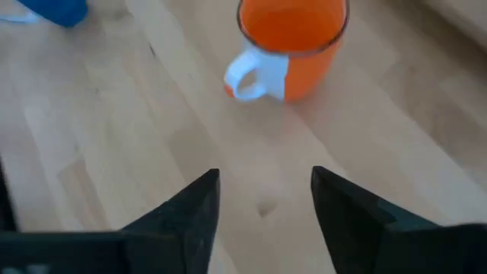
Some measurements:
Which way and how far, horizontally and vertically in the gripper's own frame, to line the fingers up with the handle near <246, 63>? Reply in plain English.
To line the gripper up with the handle near <246, 63> in its own frame, it should move 0.8 cm to the left and 4.1 cm up.
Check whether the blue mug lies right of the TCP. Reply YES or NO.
NO.
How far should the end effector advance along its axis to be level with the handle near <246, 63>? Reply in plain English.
11.7 cm.
